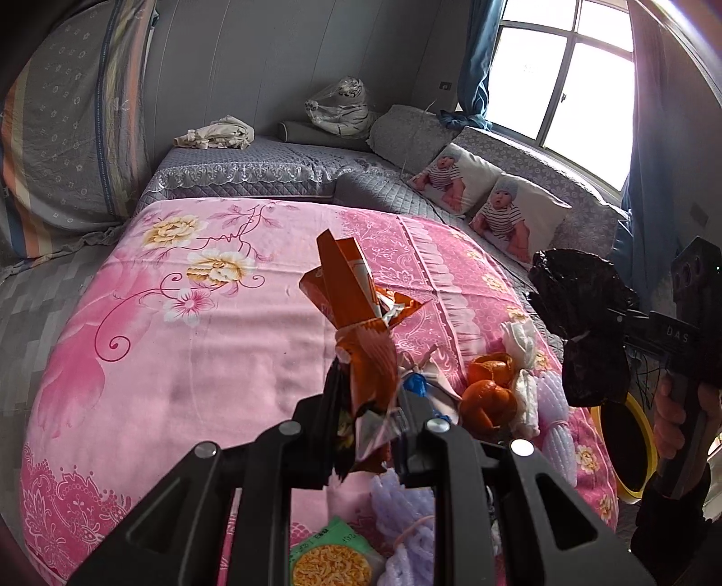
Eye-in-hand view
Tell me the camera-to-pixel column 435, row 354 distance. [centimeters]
32.1
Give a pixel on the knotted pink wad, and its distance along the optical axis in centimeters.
Knotted pink wad not visible
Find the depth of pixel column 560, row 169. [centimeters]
100.9
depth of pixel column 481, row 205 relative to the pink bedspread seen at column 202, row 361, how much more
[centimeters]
99.0
